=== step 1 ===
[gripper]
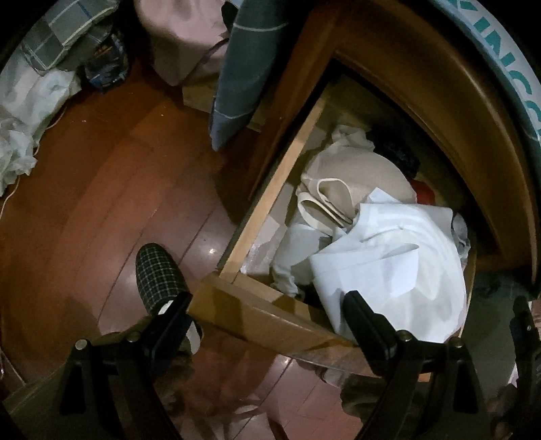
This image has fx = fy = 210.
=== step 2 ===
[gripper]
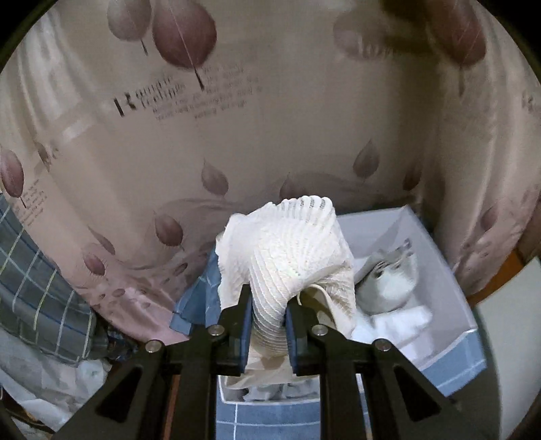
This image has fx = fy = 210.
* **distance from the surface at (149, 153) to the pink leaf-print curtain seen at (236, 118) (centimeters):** 17
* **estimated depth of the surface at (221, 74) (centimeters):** 23
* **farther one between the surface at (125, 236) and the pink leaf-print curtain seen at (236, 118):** surface at (125, 236)
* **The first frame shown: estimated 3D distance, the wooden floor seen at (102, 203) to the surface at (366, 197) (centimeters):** 57
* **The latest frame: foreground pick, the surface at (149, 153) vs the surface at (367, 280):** surface at (367, 280)
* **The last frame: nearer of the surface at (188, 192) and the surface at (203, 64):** surface at (203, 64)
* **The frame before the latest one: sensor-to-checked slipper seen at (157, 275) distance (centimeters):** 36
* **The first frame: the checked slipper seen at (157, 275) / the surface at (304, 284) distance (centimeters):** 32
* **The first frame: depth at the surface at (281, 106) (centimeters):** 19
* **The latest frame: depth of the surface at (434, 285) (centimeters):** 22
